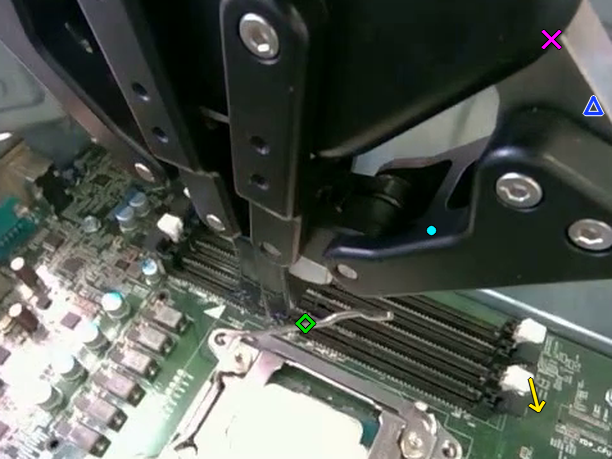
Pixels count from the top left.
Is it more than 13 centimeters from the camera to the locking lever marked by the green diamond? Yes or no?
yes

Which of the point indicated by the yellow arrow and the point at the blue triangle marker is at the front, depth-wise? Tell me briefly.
Should be the point at the blue triangle marker.

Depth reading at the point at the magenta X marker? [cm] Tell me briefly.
5.6 centimeters or so.

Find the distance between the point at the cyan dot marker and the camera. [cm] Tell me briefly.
Estimated at 9.3 centimeters.

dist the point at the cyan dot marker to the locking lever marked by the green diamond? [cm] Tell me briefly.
Somewhere around 11.6 centimeters.

